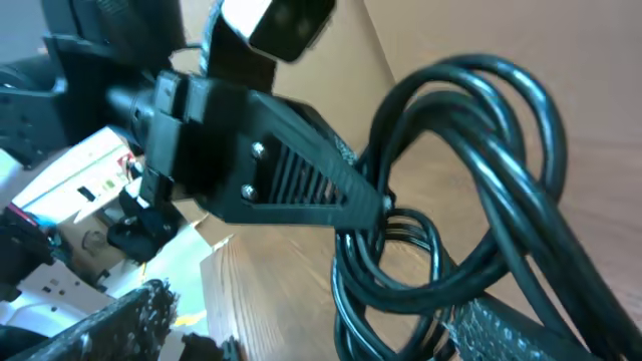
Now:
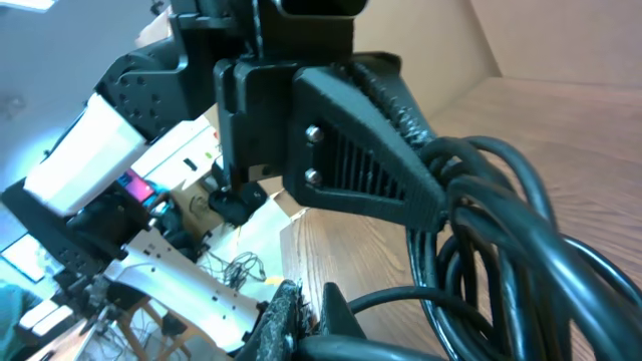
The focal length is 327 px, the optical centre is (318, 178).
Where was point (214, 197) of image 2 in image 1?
[114, 230]
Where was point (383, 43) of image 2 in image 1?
[307, 79]
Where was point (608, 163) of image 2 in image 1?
hidden
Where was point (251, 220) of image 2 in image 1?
[159, 255]
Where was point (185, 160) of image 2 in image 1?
[79, 189]
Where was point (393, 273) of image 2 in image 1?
[323, 295]
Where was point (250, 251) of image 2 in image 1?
hidden
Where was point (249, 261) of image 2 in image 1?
hidden
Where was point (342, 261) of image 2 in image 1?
[270, 287]
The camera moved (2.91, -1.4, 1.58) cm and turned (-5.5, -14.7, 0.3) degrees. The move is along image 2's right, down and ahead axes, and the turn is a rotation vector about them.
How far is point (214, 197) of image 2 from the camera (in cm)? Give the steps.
In image 1: (114, 230)
Lens distortion: small
With the camera's turn undone = (114, 230) rotated by (5.5, 14.7, -0.3) degrees = (218, 195)
Disparity in x = 218 - 214 = 4 px, too small to triangulate
Estimated depth ≈ 383.5 cm
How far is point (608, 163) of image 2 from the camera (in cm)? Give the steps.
In image 1: hidden, so can't triangulate
Estimated depth ≈ 50.5 cm
